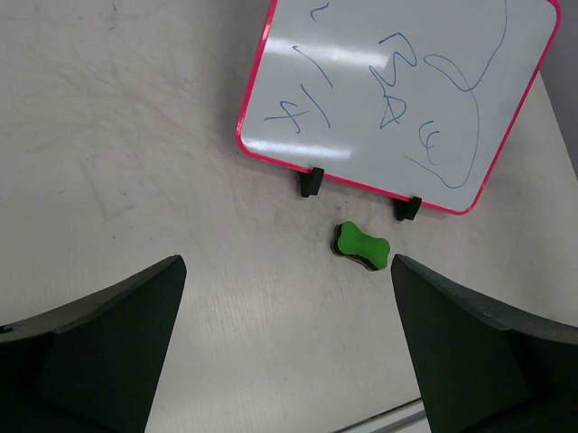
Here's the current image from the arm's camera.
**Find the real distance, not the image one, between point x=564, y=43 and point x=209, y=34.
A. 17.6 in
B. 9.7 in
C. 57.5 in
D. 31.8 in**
D

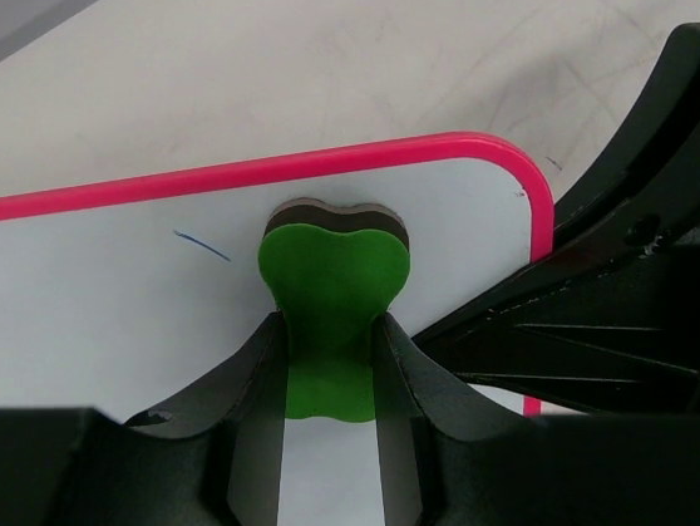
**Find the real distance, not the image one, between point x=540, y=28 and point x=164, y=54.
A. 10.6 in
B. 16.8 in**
A

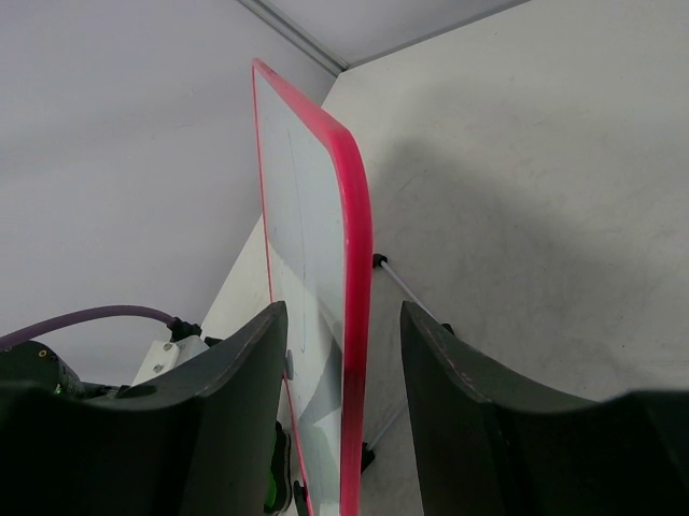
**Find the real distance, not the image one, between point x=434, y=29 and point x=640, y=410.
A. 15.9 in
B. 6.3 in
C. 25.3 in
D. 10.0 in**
C

